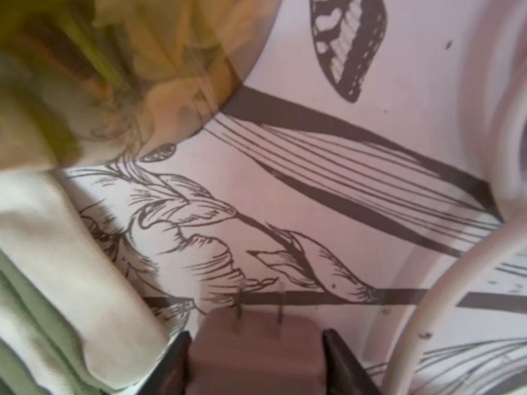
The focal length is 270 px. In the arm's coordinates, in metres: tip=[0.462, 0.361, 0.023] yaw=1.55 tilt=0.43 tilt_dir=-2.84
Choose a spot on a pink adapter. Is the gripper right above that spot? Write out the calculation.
Pink adapter: at (254, 367)
Spot straight below the gripper: (258, 347)
Gap right in the image: about 0.001 m
Gap up in the image: about 0.006 m, ignoring height (the point only appears below the landing spot because of the viewpoint)
Image right, in the arm's axes = (cos(yaw), sin(yaw)) = (cos(1.55), sin(1.55)) = (0.021, 1.000)
Image up, in the arm's axes = (-sin(yaw), cos(yaw)) = (-1.000, 0.021)
Move = gap right * image right + gap up * image up = 0.001 * (0.021, 1.000) + 0.006 * (-1.000, 0.021) = (-0.006, 0.001) m
New position = tip + move = (0.462, 0.361) + (-0.006, 0.001) = (0.456, 0.362) m
Distance to move = sqrt((-0.006)^2 + 0.001^2) = 0.006 m
Lined up (within 0.02 m)? 0.006 < 0.02, so yes
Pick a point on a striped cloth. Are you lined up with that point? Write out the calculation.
Striped cloth: at (5, 275)
Spot straight below the gripper: (258, 347)
Gap right in the image: about -0.093 m
Gap up in the image: about 0.021 m
Image right, in the arm's axes = (cos(yaw), sin(yaw)) = (cos(1.55), sin(1.55)) = (0.021, 1.000)
Image up, in the arm's axes = (-sin(yaw), cos(yaw)) = (-1.000, 0.021)
Move = gap right * image right + gap up * image up = -0.093 * (0.021, 1.000) + 0.021 * (-1.000, 0.021) = (-0.023, -0.093) m
New position = tip + move = (0.462, 0.361) + (-0.023, -0.093) = (0.439, 0.268) m
Distance to move = sqrt((-0.023)^2 + (-0.093)^2) = 0.096 m
Lined up (within 0.02 m)? 0.096 >= 0.02, so no
